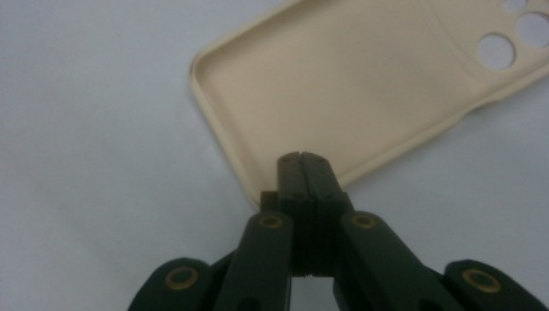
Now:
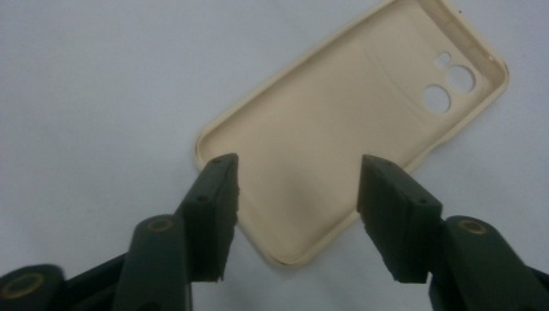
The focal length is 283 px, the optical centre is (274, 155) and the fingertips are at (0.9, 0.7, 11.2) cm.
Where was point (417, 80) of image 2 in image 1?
[474, 27]
